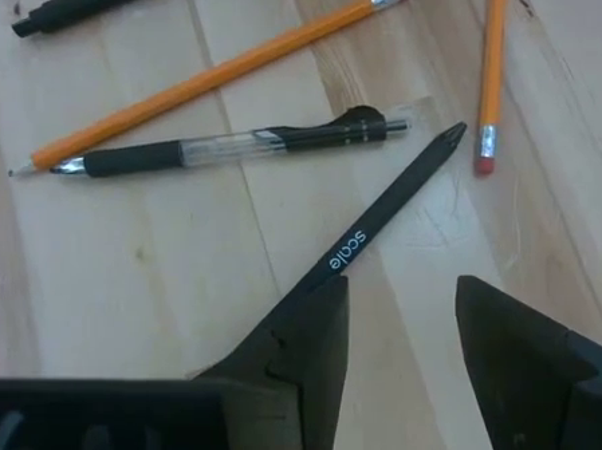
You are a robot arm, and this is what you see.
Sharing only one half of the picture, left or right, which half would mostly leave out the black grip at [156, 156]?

right

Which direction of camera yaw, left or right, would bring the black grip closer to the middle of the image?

left

